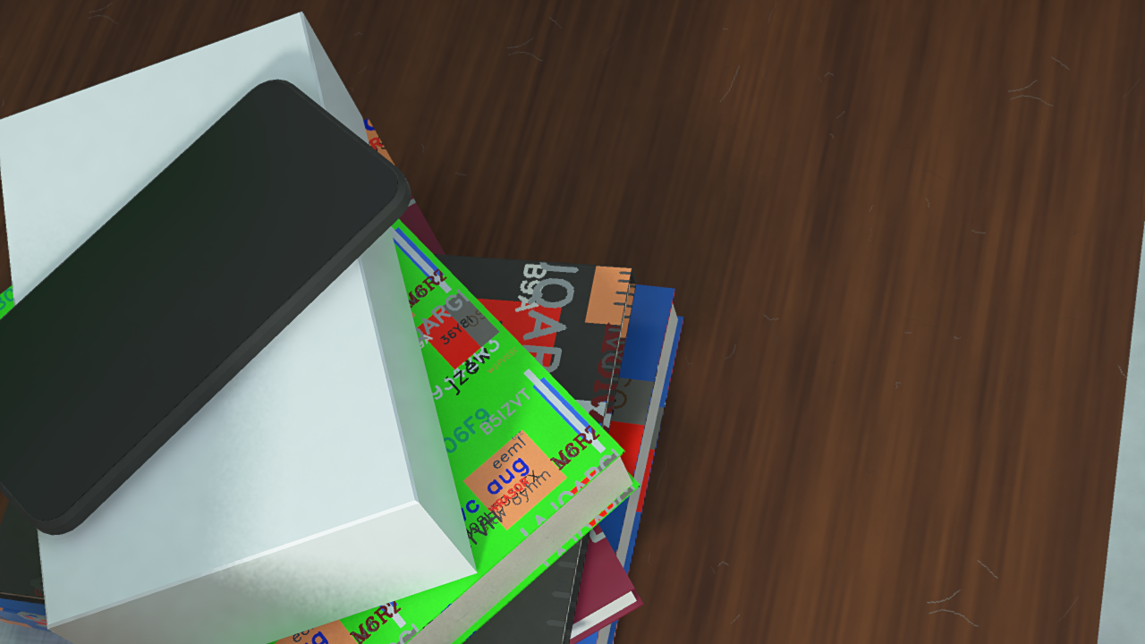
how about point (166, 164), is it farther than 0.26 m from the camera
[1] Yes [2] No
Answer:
[1] Yes
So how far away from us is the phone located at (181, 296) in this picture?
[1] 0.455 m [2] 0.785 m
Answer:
[1] 0.455 m
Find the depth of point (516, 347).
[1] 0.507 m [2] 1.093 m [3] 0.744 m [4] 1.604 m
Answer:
[1] 0.507 m
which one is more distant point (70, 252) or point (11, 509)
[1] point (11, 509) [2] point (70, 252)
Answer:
[1] point (11, 509)
